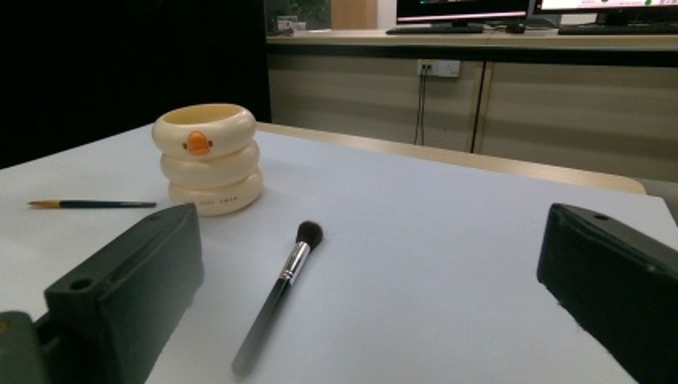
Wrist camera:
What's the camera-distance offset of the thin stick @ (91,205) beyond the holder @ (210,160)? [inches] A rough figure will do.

2

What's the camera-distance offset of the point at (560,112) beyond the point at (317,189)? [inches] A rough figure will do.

37

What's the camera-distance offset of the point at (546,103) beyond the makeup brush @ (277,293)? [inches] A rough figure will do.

44

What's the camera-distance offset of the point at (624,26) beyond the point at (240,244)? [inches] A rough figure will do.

40

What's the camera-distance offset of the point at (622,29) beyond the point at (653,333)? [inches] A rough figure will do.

46

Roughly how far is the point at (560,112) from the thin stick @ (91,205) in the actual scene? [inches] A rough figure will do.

60

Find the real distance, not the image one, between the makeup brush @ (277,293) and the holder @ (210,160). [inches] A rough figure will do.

6

